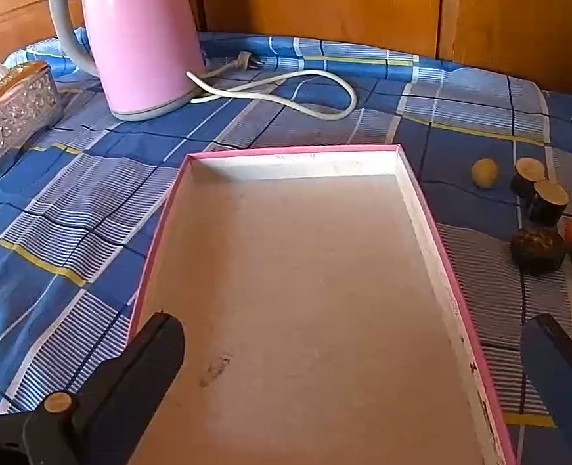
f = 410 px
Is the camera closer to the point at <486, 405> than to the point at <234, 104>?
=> yep
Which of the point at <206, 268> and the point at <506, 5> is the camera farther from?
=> the point at <506, 5>
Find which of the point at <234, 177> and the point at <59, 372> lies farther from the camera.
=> the point at <234, 177>
